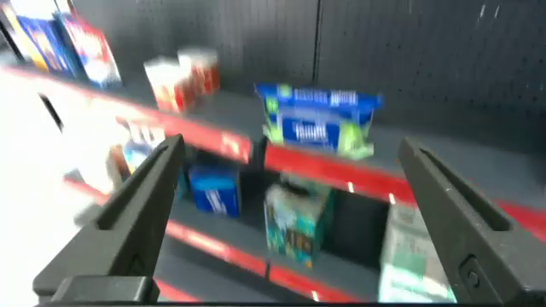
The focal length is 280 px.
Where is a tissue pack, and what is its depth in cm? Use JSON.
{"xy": [317, 118], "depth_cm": 44.3}
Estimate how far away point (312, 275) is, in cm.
70.9
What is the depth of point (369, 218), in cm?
85.8
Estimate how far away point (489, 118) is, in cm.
57.2
